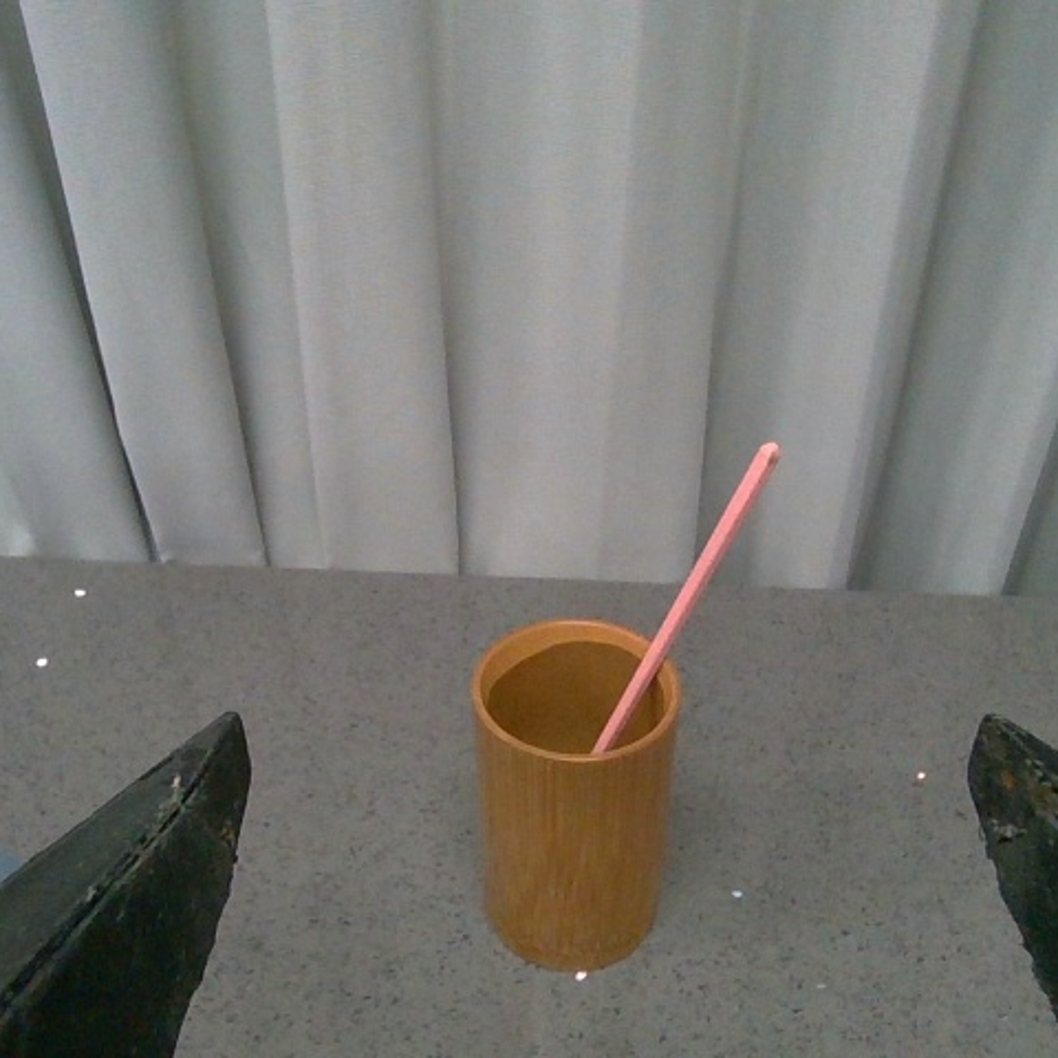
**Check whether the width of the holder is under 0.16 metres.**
yes

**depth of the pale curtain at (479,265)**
0.545 metres

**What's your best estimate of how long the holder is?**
0.147 metres

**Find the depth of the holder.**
0.326 metres

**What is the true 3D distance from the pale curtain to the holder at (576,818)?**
0.354 metres

